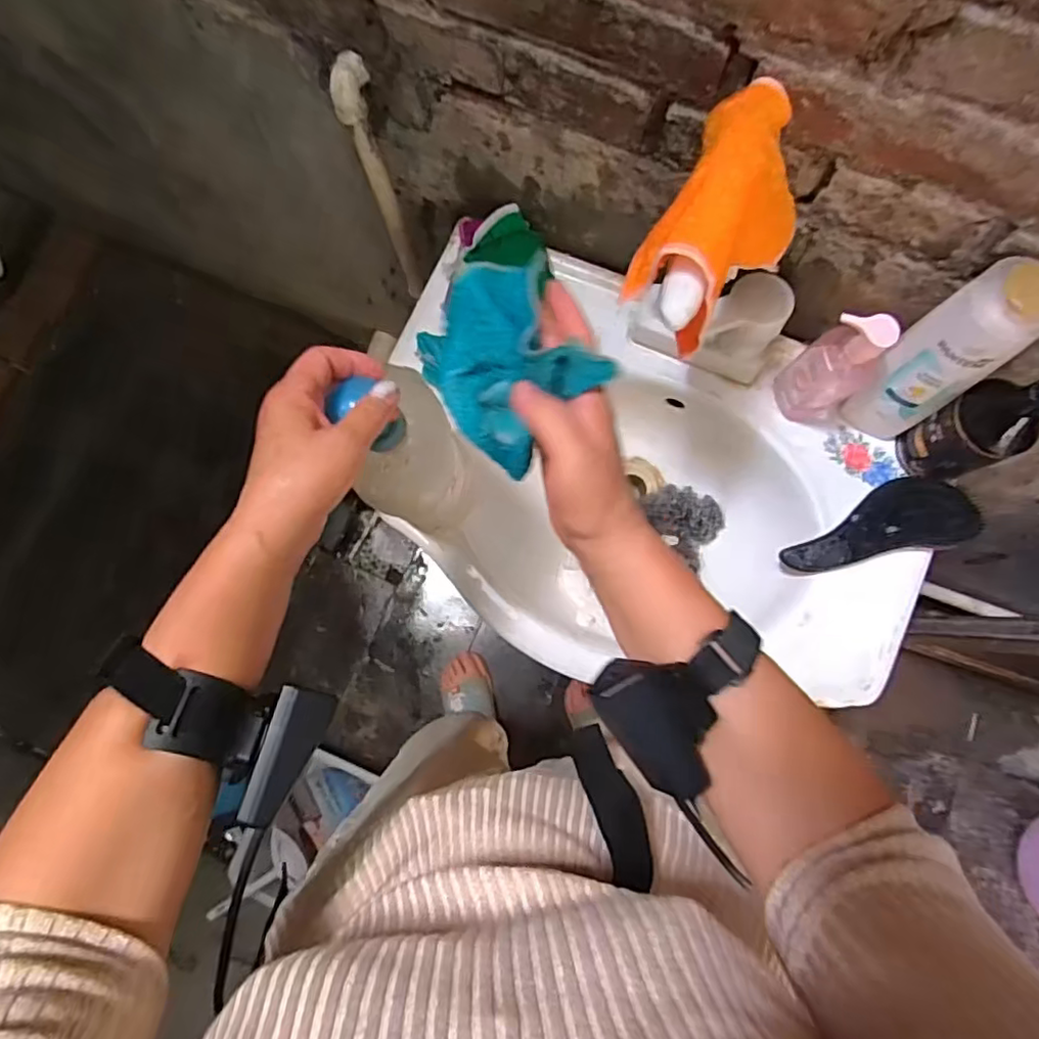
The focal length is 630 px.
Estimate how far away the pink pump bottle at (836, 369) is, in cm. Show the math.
Opposite edges: (883, 313), (792, 421)
Physical span across the line of sight ~ 13.0 cm
Apparent span = sqrt((883 - 792)**2 + (421 - 313)**2) = 141 px
Distance from the camera = focal length * physical span / apparent span = 630 * 13.0 / 141 = 58.1 cm
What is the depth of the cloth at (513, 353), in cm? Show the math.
Opposite edges: (464, 267), (598, 390)
Physical span across the line of sight ~ 10.8 cm
Apparent span = sqrt((598 - 464)**2 + (390 - 267)**2) = 182 px
Distance from the camera = focal length * physical span / apparent span = 630 * 10.8 / 182 = 37.4 cm
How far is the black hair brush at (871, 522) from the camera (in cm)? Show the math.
Opposite edges: (778, 554), (981, 514)
Physical span across the line of sight ~ 20.5 cm
Apparent span = sqrt((981 - 778)**2 + (554 - 514)**2) = 207 px
Distance from the camera = focal length * physical span / apparent span = 630 * 20.5 / 207 = 62.4 cm
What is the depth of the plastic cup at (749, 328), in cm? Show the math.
Opposite edges: (772, 273), (721, 376)
Physical span across the line of sight ~ 11.3 cm
Apparent span = sqrt((772 - 721)**2 + (376 - 273)**2) = 115 px
Distance from the camera = focal length * physical span / apparent span = 630 * 11.3 / 115 = 61.9 cm
